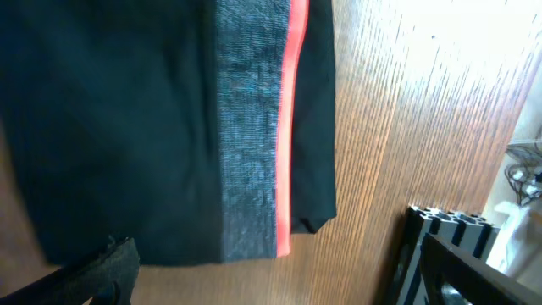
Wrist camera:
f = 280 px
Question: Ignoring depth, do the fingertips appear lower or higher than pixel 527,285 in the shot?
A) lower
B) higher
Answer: B)

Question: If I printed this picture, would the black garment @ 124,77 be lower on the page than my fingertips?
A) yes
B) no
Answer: B)

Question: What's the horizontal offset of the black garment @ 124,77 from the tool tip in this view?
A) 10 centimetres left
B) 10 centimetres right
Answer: A)

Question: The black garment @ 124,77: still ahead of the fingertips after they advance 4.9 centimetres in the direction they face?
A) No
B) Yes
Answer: B)

